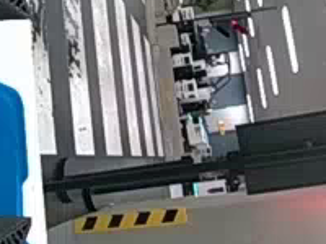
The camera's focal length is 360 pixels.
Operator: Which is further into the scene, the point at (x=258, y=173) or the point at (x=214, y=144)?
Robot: point at (x=214, y=144)
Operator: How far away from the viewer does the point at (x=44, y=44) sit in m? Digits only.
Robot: 2.44
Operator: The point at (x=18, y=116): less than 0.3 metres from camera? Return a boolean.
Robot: False
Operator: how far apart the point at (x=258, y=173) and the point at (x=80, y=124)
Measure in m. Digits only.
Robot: 1.68
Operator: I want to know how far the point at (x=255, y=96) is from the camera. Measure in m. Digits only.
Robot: 8.66
